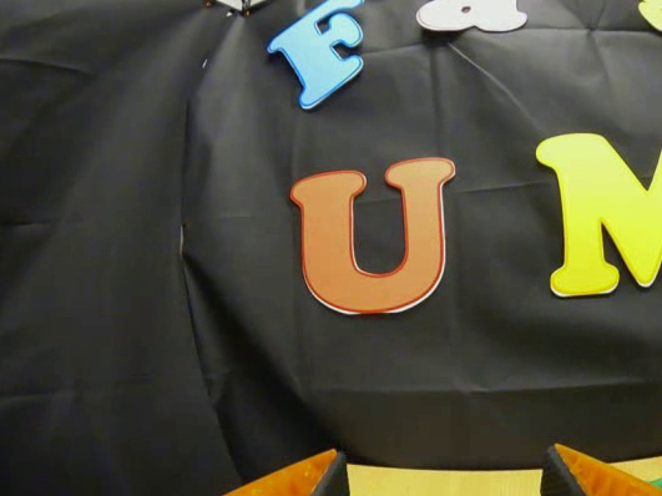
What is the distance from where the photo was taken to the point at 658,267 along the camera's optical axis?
0.46 m

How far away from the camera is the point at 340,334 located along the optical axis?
2.292 ft

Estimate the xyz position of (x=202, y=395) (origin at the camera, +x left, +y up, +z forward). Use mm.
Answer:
(286, -328, 753)

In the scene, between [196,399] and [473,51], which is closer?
[473,51]

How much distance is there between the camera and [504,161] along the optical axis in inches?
24.12

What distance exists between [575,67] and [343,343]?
72.7 centimetres

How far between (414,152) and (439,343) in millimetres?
386

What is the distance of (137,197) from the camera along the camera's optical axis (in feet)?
2.52

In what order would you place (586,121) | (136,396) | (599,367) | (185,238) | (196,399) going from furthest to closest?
(185,238), (196,399), (136,396), (586,121), (599,367)

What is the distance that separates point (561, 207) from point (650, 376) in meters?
0.35

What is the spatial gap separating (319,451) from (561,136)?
0.81m

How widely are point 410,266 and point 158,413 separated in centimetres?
58.3

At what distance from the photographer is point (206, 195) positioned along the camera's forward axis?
81.7 centimetres

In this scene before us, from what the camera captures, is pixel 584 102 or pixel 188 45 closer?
pixel 584 102

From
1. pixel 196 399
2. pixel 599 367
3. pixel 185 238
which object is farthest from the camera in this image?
pixel 185 238

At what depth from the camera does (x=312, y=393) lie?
713mm

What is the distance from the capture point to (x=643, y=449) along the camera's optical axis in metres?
0.42

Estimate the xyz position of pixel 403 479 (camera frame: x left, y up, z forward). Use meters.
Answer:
(-0.098, -0.444, 0.566)

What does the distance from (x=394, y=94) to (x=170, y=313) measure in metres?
0.66

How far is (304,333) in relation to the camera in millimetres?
732

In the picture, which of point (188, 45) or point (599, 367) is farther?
point (188, 45)

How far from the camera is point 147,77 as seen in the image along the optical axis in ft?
2.67

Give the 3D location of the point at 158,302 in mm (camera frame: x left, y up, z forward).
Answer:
(356, -109, 755)
